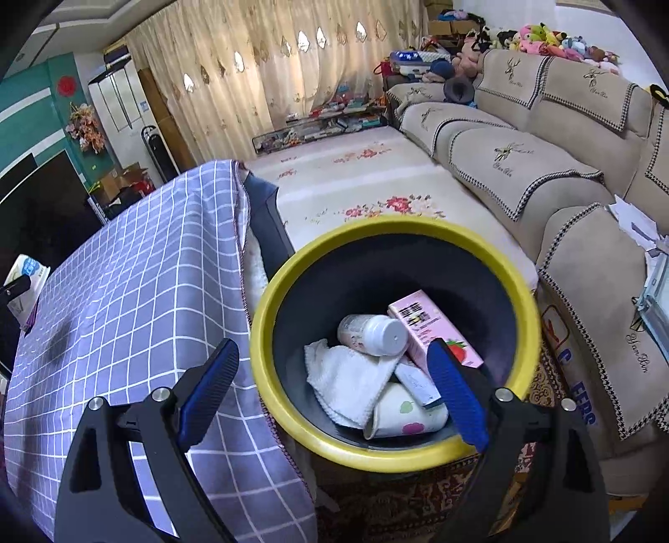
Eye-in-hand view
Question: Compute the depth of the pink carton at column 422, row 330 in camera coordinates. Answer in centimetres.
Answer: 25.9 cm

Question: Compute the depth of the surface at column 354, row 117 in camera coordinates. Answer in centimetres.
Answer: 203.9 cm

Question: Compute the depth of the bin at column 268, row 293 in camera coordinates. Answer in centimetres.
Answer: 22.4 cm

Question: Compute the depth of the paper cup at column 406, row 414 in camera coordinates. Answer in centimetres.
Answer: 22.2 cm

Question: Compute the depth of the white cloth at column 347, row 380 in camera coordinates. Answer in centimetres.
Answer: 25.1 cm

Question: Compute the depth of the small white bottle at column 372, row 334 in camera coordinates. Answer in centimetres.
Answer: 26.0 cm

